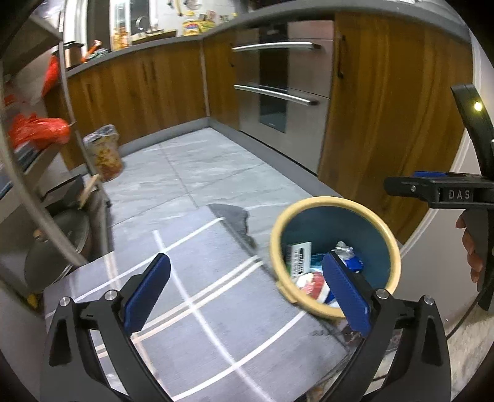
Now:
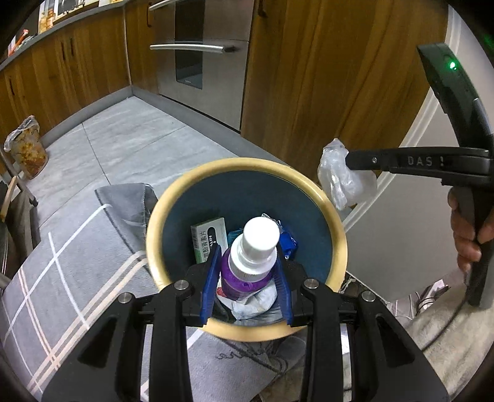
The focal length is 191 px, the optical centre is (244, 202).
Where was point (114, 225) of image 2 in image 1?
[233, 234]
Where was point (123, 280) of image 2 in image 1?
[242, 274]
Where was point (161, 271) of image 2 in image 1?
[283, 267]
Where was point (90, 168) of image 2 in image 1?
[171, 186]
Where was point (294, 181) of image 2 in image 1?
[367, 217]
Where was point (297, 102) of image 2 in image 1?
[367, 154]
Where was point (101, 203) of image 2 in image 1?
[217, 216]
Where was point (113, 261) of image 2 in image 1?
[231, 260]
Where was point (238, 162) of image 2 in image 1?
[330, 200]
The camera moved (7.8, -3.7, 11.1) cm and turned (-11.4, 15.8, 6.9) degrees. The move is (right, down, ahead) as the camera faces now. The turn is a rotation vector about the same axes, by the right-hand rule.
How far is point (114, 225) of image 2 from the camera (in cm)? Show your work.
In image 1: (233, 234)
Lens distortion: too large to triangulate
Estimated depth: about 23.9 cm
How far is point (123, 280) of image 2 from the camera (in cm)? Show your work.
In image 1: (242, 274)
Lens distortion: too large to triangulate
Estimated depth: about 19.6 cm
